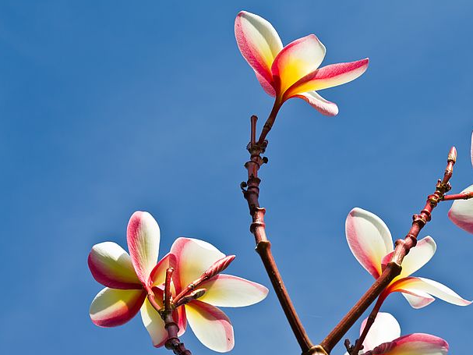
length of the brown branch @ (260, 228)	0.119 metres.
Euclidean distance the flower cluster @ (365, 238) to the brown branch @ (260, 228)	0.082 metres.
